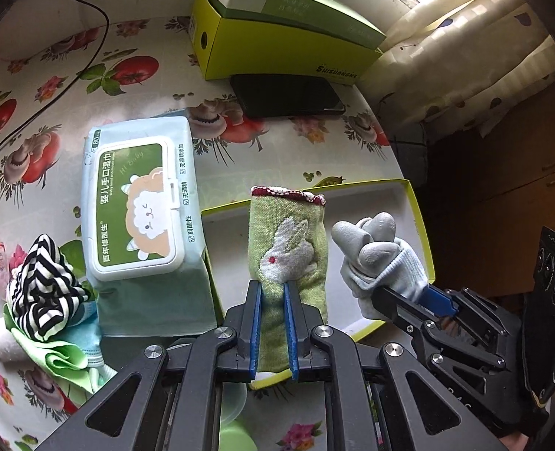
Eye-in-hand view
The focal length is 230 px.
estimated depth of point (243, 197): 222 mm.
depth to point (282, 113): 263 mm.
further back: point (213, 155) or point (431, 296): Point (213, 155).
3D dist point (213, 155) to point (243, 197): 54 mm.
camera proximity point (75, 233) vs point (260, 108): Point (75, 233).
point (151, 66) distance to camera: 215 mm.
